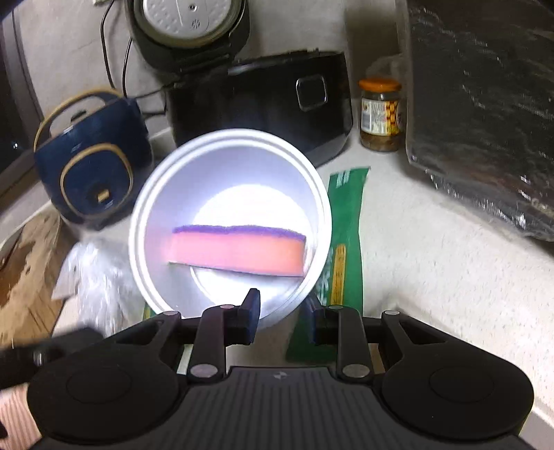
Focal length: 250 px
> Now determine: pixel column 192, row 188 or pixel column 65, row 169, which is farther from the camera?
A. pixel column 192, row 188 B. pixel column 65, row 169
B
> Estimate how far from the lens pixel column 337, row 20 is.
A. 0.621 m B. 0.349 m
B
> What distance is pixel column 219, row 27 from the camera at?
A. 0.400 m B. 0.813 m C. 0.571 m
A
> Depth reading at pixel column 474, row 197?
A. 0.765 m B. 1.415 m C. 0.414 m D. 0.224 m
D
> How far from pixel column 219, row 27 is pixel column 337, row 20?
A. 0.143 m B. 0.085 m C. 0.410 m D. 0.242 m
D
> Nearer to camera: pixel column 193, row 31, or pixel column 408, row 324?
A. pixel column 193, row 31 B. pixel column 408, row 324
B
